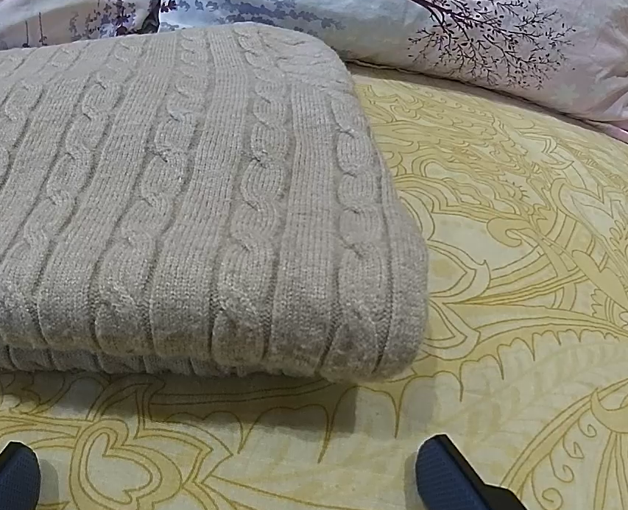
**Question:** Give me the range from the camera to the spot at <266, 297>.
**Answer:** 4in

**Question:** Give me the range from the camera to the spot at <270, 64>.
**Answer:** 7in

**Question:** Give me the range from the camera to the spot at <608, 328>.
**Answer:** 6in

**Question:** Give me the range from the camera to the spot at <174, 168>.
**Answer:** 5in

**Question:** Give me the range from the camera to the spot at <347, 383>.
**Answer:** 5in

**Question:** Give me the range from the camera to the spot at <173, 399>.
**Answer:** 5in

